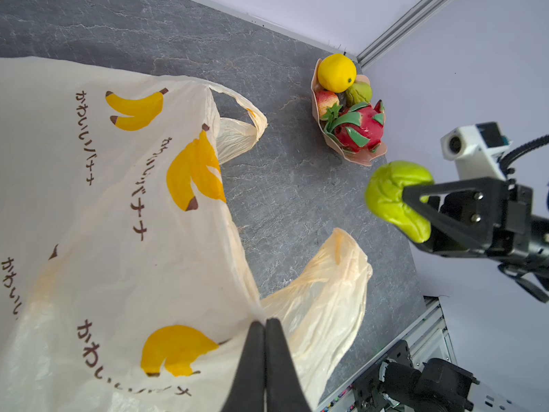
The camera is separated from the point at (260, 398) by 6.2 cm.
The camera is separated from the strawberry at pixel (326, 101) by 46.7 cm.
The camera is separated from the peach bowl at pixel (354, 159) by 53.5 cm.
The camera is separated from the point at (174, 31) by 38.5 cm.
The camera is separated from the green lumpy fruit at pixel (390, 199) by 26.7 cm.
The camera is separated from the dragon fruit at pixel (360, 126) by 49.5 cm.
